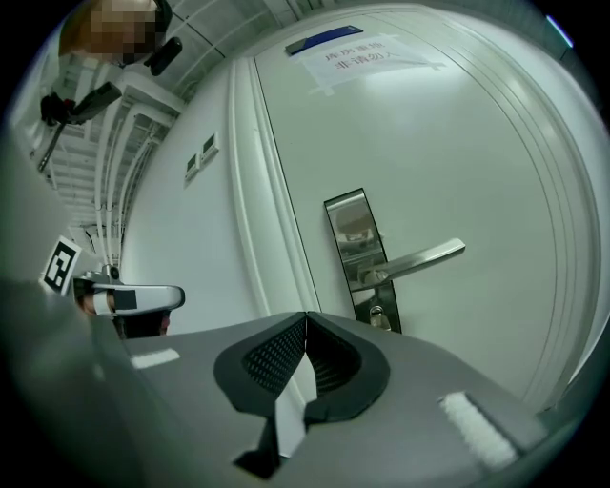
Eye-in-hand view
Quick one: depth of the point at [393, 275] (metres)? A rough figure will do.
Somewhere near 0.15 m.
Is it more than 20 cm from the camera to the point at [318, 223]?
yes
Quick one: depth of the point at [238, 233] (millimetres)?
It's about 311 mm away.
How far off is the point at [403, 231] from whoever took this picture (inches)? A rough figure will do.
It's about 8 in away.
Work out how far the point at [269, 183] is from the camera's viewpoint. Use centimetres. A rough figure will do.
It's 28 cm away.
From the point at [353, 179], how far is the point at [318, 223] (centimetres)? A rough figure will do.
I get 9 cm.
